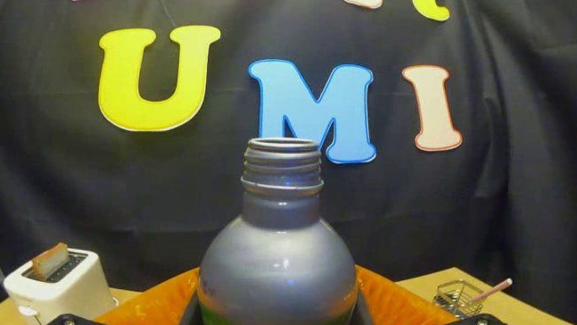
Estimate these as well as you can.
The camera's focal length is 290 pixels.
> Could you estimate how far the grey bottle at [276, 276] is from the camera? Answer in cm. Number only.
8.9
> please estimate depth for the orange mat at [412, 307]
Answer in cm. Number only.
9.4
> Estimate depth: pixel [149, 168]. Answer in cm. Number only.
59.3
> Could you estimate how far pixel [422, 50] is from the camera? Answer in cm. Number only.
76.8
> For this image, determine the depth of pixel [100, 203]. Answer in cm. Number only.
56.5
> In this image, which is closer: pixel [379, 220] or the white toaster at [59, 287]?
white toaster at [59, 287]
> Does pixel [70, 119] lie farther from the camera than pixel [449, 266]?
no
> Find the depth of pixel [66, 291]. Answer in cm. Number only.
29.2
